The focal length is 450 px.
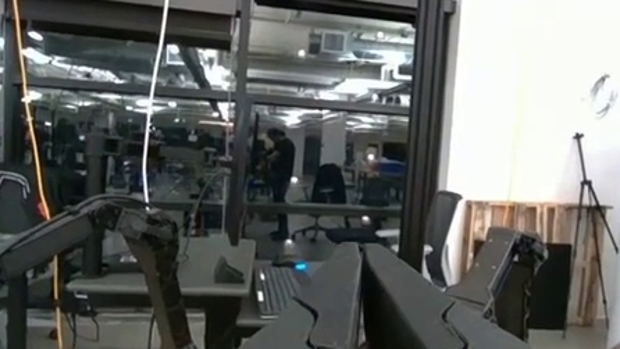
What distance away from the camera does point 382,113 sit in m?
3.84

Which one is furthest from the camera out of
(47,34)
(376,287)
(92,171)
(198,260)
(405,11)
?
(405,11)

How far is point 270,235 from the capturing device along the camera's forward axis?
3719mm

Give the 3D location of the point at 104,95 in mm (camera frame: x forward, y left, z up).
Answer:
(3426, 1554, 599)

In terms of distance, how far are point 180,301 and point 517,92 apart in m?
3.47

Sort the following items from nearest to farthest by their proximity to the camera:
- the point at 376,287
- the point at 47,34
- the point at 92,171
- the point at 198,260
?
1. the point at 376,287
2. the point at 92,171
3. the point at 198,260
4. the point at 47,34

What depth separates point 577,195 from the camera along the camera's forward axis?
11.815 ft

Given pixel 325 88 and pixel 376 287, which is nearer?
pixel 376 287

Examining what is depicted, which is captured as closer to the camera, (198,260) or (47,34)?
(198,260)

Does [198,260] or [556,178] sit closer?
[198,260]

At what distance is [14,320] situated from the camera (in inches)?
84.18

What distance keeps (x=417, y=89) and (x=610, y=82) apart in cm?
349.1

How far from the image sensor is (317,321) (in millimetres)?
66

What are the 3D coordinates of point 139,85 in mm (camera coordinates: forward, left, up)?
(3460, 1302, 679)

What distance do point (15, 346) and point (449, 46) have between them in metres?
3.59

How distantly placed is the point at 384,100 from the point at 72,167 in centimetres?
248.6

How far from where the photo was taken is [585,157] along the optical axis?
354.8 centimetres

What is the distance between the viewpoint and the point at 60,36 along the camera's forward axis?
10.976ft

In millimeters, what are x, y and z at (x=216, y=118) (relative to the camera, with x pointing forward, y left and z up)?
(3570, 740, 437)

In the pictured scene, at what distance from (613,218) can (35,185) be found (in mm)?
4353

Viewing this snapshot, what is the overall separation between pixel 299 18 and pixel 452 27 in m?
1.26

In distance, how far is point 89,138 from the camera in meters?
1.17

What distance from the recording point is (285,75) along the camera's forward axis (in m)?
3.67
